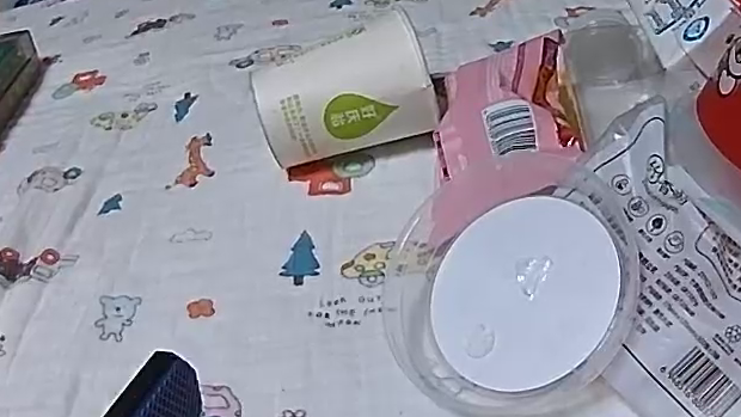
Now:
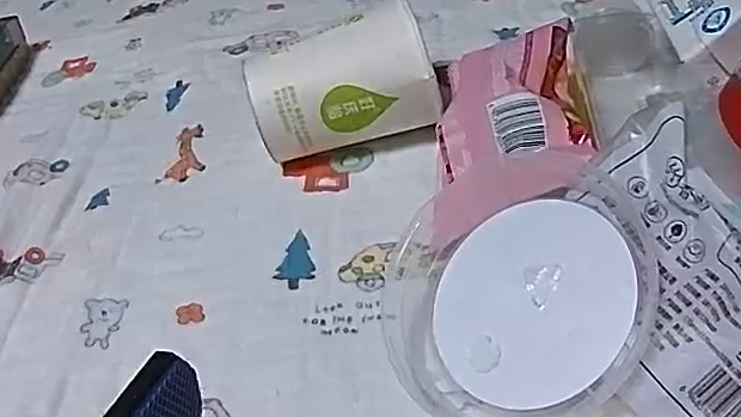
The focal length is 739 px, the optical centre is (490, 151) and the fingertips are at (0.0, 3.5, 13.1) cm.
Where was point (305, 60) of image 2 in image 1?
[308, 71]
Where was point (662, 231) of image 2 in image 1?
[644, 224]
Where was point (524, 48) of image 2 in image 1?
[516, 58]
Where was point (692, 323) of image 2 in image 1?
[672, 308]
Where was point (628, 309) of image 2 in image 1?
[611, 297]
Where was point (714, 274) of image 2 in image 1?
[691, 263]
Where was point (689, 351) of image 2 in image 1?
[668, 335]
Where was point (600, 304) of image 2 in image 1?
[587, 293]
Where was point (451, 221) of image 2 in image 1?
[447, 219]
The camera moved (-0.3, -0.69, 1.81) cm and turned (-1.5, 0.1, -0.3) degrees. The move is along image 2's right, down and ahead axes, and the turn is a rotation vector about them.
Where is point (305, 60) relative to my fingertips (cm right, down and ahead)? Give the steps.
In image 1: (308, 71)
Lens distortion: too large to triangulate
Estimated depth ≈ 32.4 cm
Right of the camera ≈ -8.3 cm
Down from the camera ≈ -4.1 cm
From the fingertips = (right, down, depth) − fingertips = (-8.3, -4.1, 32.4) − (0.0, 3.5, 13.1) = (-8.3, -7.6, 19.3) cm
Between the fingers? no
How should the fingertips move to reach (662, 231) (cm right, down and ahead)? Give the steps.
In image 1: (644, 224)
Lens distortion: small
With the camera's turn undone = (644, 224) rotated by (1.5, -0.1, 0.3) degrees = (642, 205)
Shift in y = 205 − 231 = -26 px
Pixels from centre = 205 − 151 = 54 px
Depth = (focal length × move down − pixels from centre × move ahead) ÷ shift = (739 × (-0.69) − 54 × 1.81) ÷ (-26) = (-509.91 − 97.74) ÷ (-26) = -607.65 ÷ (-26) = 23.4 cm
Right of the camera ≈ 5.6 cm
Down from the camera ≈ 2.6 cm
From the fingertips = (right, down, depth) − fingertips = (5.6, 2.6, 23.4) − (0.0, 3.5, 13.1) = (5.6, -0.9, 10.3) cm
Between the fingers? no
